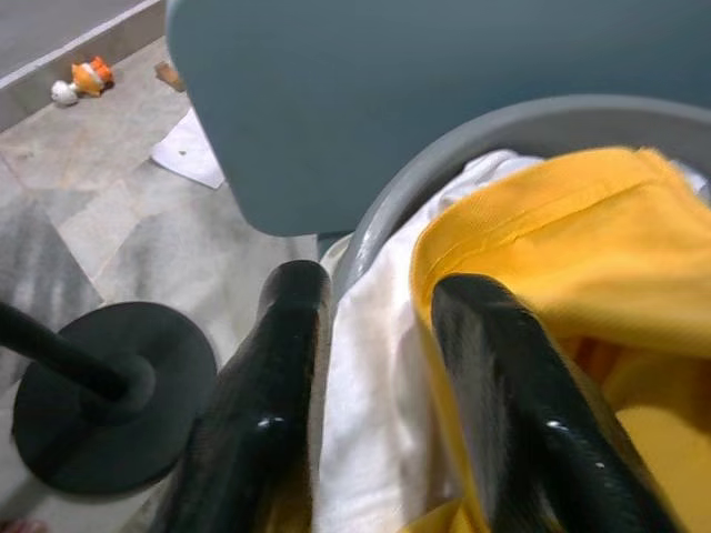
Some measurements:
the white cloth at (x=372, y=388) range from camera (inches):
5.8
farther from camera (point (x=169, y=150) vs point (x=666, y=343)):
point (x=169, y=150)
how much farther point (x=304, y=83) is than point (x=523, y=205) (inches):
3.1
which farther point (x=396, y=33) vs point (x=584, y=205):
point (x=396, y=33)
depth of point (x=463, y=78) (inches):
10.2
